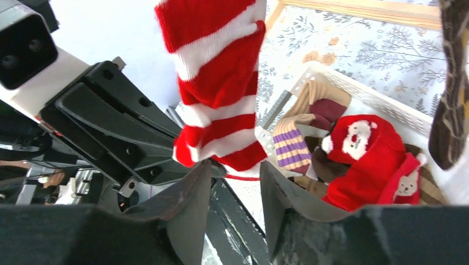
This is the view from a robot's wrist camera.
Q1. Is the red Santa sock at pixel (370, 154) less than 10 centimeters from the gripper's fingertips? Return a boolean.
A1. false

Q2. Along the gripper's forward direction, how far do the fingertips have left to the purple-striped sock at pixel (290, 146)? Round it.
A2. approximately 6 inches

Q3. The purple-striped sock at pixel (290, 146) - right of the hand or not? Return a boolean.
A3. true

